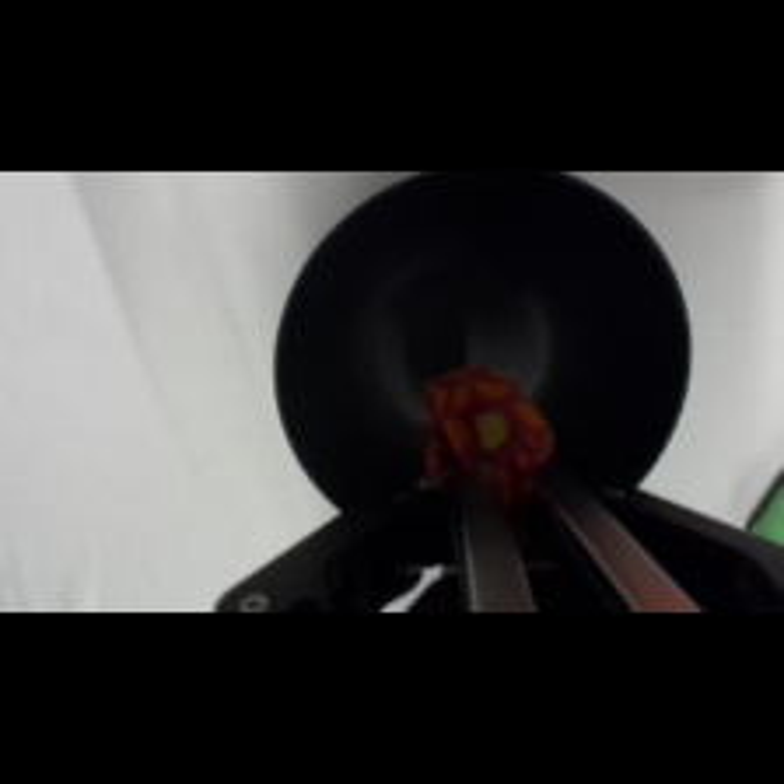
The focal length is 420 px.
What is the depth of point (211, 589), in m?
0.293
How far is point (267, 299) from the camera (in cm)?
23.4
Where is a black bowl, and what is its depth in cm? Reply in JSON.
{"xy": [351, 386], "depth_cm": 23.0}
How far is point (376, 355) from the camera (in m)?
0.235
